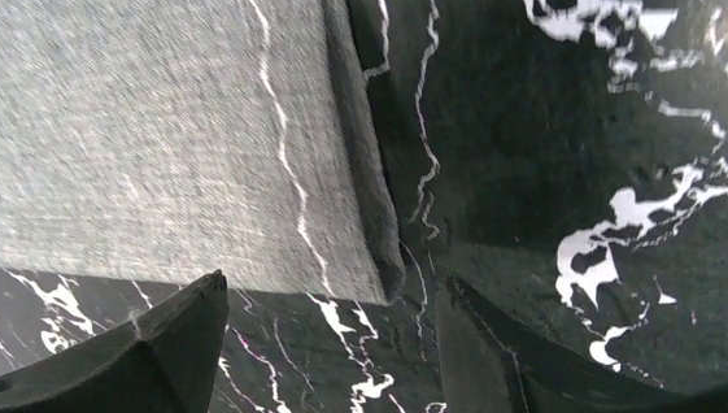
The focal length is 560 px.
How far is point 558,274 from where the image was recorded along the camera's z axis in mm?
159

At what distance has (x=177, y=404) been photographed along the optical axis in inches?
4.20

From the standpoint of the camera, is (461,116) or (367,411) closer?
(461,116)

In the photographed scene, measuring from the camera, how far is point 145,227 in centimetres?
21.6

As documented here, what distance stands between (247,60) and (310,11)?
0.083 feet

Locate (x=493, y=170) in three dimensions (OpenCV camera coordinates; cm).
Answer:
(3.4, -0.9, 14.8)

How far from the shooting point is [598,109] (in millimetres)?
129

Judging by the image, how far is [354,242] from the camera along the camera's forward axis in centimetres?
17.8

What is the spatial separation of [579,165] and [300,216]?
8.6cm

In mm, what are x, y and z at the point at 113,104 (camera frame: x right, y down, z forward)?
(-82, -33, 184)

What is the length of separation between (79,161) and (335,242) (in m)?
0.104

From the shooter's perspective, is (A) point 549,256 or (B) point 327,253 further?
(B) point 327,253

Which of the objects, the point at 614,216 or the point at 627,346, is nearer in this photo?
the point at 614,216

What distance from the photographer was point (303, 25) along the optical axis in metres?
0.143

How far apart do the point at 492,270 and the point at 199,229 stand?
0.106m

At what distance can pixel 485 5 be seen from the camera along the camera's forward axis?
125 mm

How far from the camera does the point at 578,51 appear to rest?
0.124 m

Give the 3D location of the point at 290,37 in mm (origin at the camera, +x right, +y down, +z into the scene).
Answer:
(-19, -44, 146)

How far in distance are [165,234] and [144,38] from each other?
0.257 feet

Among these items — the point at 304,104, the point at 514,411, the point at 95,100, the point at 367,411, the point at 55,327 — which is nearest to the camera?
the point at 514,411

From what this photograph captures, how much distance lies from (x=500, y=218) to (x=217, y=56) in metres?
0.091

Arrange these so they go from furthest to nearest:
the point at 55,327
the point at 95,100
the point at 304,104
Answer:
the point at 55,327
the point at 95,100
the point at 304,104

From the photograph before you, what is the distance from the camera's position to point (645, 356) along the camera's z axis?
0.164 meters
